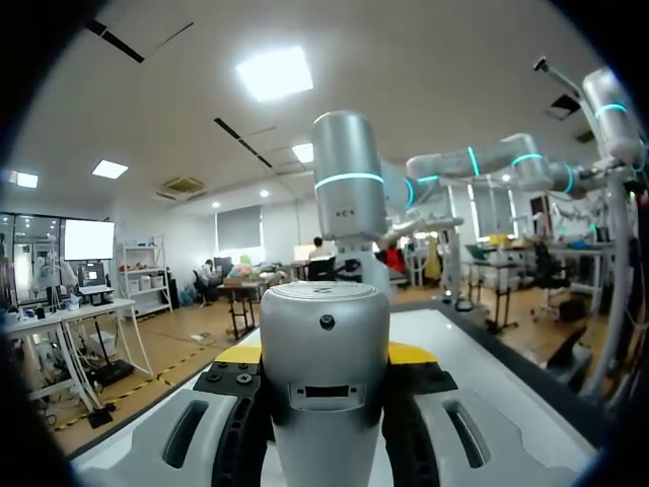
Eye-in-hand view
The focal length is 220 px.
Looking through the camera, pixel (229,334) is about 2.5 meters away.
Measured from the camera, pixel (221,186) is 4.0 meters away.
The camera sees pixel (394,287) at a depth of 1.6 meters.
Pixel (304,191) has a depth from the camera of 4.8 meters.
